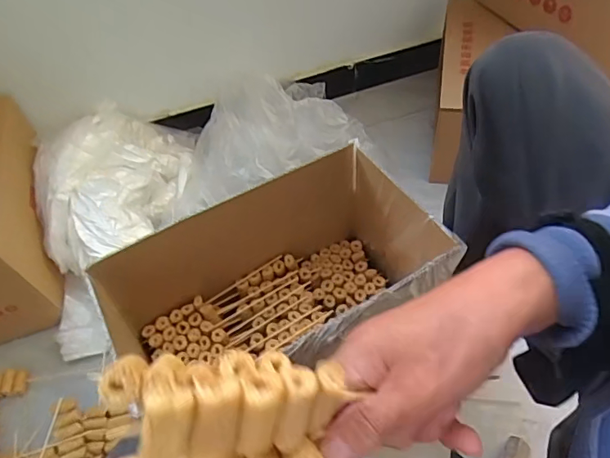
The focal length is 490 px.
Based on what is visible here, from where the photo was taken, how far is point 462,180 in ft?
1.742

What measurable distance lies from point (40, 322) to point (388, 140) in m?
0.743

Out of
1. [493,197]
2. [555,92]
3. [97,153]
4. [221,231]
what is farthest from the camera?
[97,153]

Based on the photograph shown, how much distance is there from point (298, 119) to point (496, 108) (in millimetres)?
490

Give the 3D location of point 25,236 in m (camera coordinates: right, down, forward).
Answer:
(-0.456, 0.013, 0.794)

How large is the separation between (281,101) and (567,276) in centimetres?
71.7

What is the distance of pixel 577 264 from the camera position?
256 millimetres

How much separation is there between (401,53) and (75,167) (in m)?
0.759

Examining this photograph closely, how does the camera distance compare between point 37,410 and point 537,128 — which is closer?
point 537,128

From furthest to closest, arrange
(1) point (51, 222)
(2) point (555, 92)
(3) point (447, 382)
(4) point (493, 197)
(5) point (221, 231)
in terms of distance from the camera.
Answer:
1. (1) point (51, 222)
2. (5) point (221, 231)
3. (4) point (493, 197)
4. (2) point (555, 92)
5. (3) point (447, 382)

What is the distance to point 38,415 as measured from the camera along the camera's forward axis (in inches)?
31.04

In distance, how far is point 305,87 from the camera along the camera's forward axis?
1047 millimetres

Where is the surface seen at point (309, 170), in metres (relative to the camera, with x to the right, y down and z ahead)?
(0.006, -0.078, 0.649)

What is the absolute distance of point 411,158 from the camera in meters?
1.047

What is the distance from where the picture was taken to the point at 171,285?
0.662m

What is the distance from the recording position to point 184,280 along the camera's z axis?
2.193ft

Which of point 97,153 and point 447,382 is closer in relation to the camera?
point 447,382

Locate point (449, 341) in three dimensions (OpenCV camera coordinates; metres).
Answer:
(0.072, 0.056, 0.242)

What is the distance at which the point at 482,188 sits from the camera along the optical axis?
0.512 metres

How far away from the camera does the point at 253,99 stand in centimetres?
91.1

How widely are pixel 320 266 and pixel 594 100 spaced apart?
0.428 m

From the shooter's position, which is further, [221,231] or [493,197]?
[221,231]

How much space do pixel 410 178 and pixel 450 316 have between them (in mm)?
777
